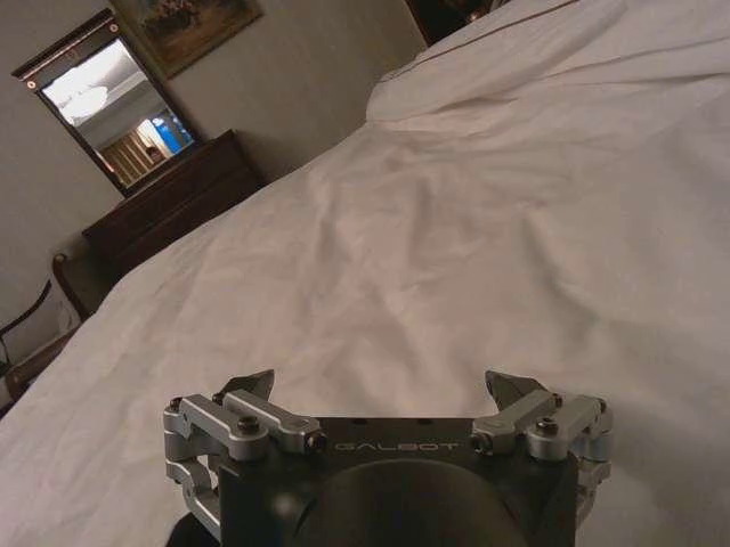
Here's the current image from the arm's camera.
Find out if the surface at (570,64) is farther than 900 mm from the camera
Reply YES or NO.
NO
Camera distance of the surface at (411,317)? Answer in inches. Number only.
13.5
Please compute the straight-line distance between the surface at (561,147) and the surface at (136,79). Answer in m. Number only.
3.248
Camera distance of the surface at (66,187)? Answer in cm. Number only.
307.1
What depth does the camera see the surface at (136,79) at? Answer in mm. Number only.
2957
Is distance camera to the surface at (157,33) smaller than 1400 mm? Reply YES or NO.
NO
